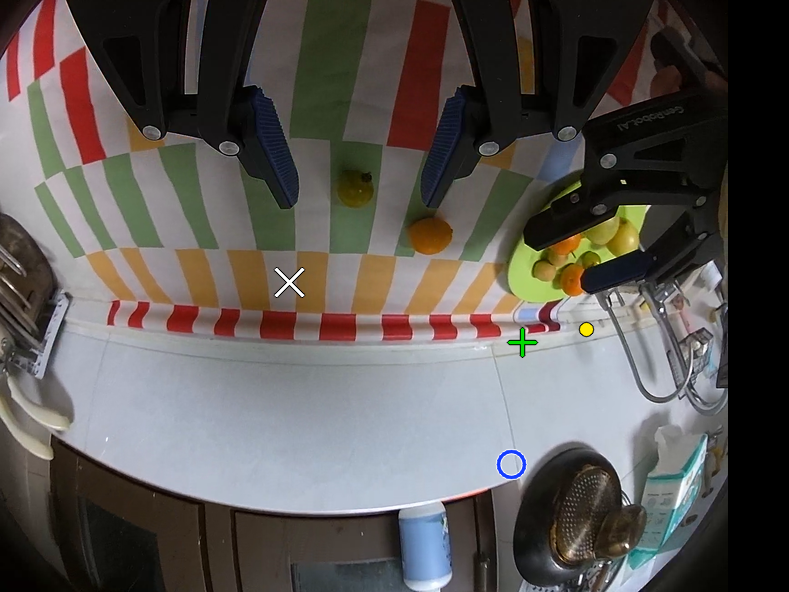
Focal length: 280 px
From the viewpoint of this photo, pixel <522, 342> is 38 cm away.
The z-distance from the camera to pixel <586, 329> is 41 cm.
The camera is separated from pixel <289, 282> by 30 cm.
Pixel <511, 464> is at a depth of 27 cm.
